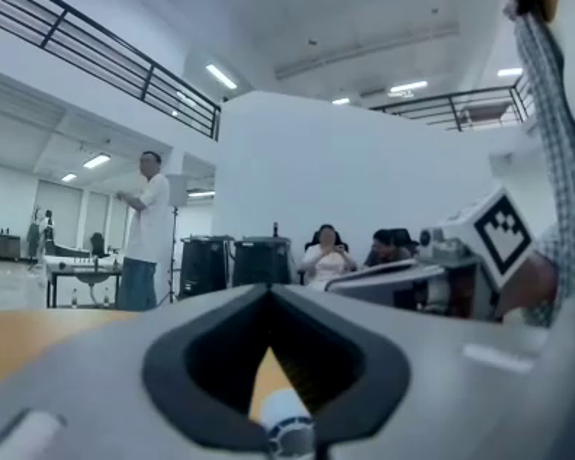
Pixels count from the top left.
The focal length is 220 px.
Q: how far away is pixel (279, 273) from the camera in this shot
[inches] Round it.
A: about 84in
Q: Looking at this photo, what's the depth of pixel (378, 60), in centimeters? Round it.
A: about 403cm
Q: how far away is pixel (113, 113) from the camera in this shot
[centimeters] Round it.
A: about 166cm
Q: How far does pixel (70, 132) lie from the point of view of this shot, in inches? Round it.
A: about 74in
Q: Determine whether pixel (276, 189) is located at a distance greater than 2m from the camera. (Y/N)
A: Y
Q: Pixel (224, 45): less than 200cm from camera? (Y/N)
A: N
